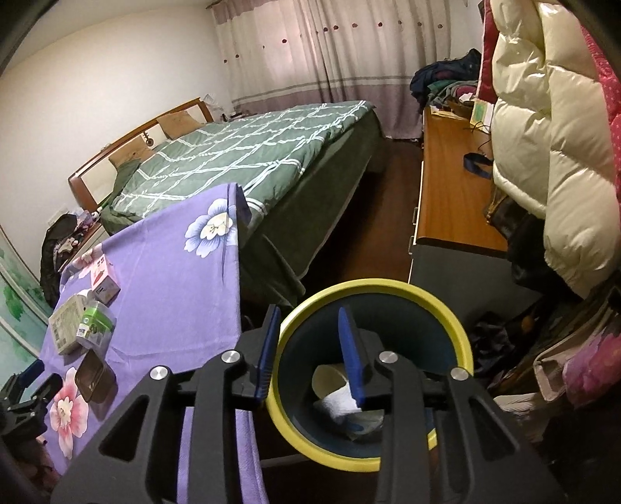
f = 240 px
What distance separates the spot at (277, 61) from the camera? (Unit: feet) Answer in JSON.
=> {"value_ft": 7.4}
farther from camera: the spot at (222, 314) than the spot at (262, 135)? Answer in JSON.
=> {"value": false}
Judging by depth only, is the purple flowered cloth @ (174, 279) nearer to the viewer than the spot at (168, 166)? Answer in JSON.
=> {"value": true}
